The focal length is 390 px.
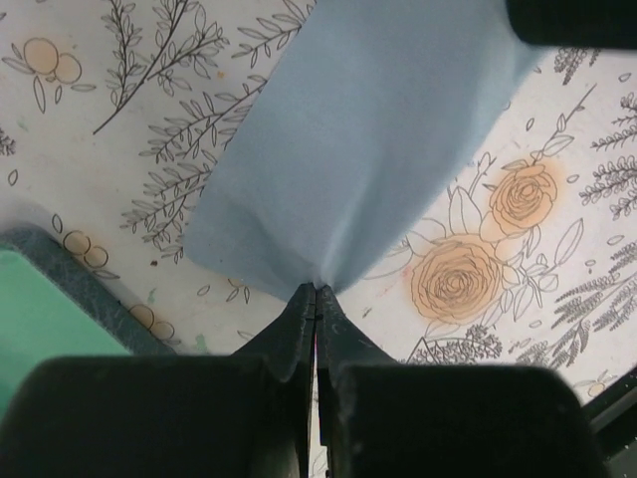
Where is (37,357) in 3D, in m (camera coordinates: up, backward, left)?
(-0.046, -0.153, 0.112)

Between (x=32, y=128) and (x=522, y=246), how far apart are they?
18.3 centimetres

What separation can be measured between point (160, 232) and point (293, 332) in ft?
0.24

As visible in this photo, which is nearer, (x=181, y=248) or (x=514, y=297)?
(x=181, y=248)

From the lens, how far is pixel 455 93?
0.429ft

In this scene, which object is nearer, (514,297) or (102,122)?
(102,122)

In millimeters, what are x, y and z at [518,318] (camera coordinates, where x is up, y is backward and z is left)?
(-33, -170, -88)

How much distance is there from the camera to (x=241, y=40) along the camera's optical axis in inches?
4.75

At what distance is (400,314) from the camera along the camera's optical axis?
164 mm

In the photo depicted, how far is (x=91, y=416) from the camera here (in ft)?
0.10

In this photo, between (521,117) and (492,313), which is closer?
(521,117)

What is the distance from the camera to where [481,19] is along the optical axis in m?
0.12

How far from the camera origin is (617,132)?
14.4 cm

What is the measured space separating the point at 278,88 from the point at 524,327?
145 mm

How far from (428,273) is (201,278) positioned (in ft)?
0.29

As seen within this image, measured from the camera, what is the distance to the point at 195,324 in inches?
6.13

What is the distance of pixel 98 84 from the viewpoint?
12.1 centimetres
